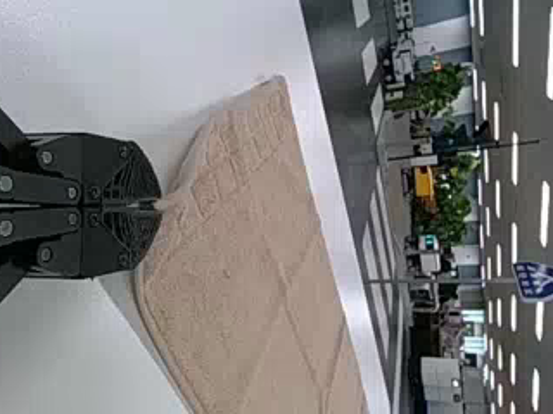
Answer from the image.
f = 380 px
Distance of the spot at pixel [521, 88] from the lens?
About 7.071 m.
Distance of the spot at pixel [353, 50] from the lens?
About 5.528 m.
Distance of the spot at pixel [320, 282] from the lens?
About 0.558 m.
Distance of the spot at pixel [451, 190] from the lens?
About 10.936 m.
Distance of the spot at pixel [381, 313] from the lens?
About 5.822 m.
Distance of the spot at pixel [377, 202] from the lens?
About 6.164 m.
